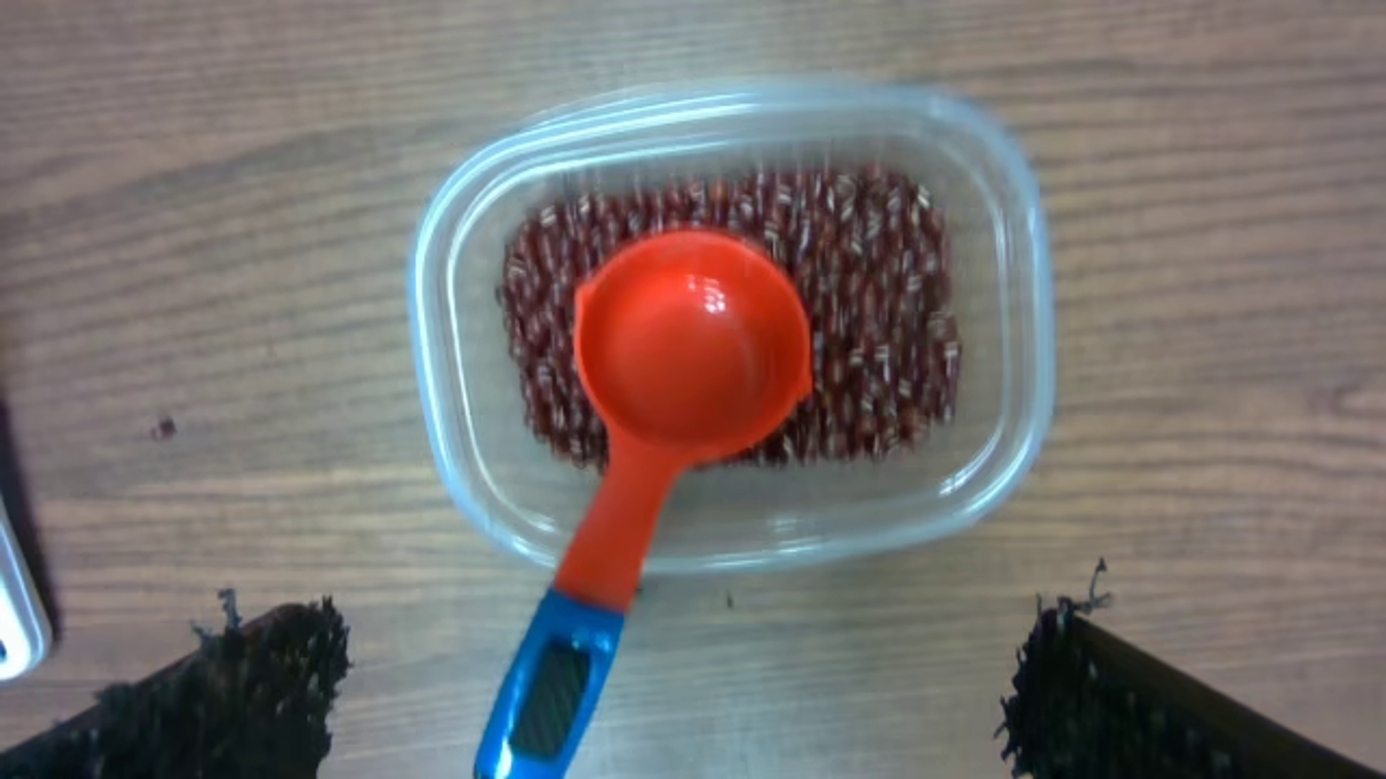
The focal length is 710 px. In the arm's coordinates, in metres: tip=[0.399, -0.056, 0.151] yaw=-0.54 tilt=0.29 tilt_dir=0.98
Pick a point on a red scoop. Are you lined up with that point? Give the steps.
Red scoop: at (689, 358)
Going straight down, the gripper lands at: (683, 474)
Gap right in the picture ≈ 0.002 m
Gap up in the picture ≈ 0.028 m
Picture right, in the arm's axes = (cos(yaw), sin(yaw)) = (cos(-0.54), sin(-0.54)) = (0.858, -0.514)
Picture up, in the arm's axes = (-sin(yaw), cos(yaw)) = (0.514, 0.858)
Move = gap right * picture right + gap up * picture up = 0.002 * (0.858, -0.514) + 0.028 * (0.514, 0.858) = (0.016, 0.023) m
Target = tip + move = (0.399, -0.056) + (0.016, 0.023) = (0.415, -0.033) m
Distance to move = sqrt(0.016^2 + 0.023^2) = 0.028 m
Lined up (within 0.02 m)? 0.028 >= 0.02, so no
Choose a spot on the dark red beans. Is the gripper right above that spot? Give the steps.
Dark red beans: at (878, 284)
Going straight down, the gripper lands at: (683, 474)
Gap right in the picture ≈ 0.057 m
Gap up in the picture ≈ 0.049 m
Picture right, in the arm's axes = (cos(yaw), sin(yaw)) = (cos(-0.54), sin(-0.54)) = (0.858, -0.514)
Picture up, in the arm's axes = (-sin(yaw), cos(yaw)) = (0.514, 0.858)
Move = gap right * picture right + gap up * picture up = 0.057 * (0.858, -0.514) + 0.049 * (0.514, 0.858) = (0.074, 0.013) m
Target = tip + move = (0.399, -0.056) + (0.074, 0.013) = (0.473, -0.043) m
Distance to move = sqrt(0.074^2 + 0.013^2) = 0.075 m
Lined up (within 0.02 m)? 0.075 >= 0.02, so no
